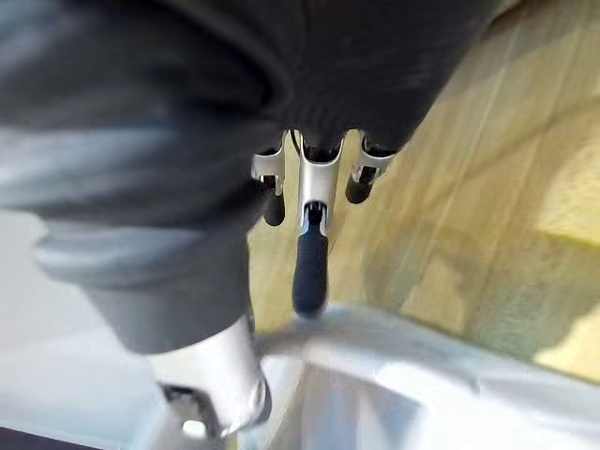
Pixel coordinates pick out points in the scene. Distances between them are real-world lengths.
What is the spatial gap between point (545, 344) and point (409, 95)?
0.080m

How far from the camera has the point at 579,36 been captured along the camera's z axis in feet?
0.279

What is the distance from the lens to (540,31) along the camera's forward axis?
0.097 meters

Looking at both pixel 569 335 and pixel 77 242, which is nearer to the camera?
pixel 77 242

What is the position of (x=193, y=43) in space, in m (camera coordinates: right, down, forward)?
(-0.013, -0.026, 0.038)

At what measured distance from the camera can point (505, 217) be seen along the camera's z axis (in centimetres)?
9.5

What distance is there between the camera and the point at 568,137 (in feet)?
0.276

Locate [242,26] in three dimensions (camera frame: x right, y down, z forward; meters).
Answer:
(-0.007, -0.029, 0.040)

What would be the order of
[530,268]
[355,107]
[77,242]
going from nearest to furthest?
[77,242] → [355,107] → [530,268]

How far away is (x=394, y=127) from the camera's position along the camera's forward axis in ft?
0.241

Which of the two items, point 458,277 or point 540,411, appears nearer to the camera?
point 540,411

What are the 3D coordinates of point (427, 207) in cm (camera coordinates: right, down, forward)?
(5.9, -1.2, 12.3)

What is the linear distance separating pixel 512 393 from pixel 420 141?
0.107 m

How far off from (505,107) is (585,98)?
0.96 inches

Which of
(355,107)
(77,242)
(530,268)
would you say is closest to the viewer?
(77,242)

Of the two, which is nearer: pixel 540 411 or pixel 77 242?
pixel 77 242

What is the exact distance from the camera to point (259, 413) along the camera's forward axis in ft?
0.230

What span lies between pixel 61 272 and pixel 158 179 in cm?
2.0

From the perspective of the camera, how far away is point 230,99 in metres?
0.044

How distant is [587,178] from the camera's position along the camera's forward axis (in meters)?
0.078

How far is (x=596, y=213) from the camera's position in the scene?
7.5 cm

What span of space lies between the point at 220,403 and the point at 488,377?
0.291ft

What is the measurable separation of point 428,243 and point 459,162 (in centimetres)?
3.5
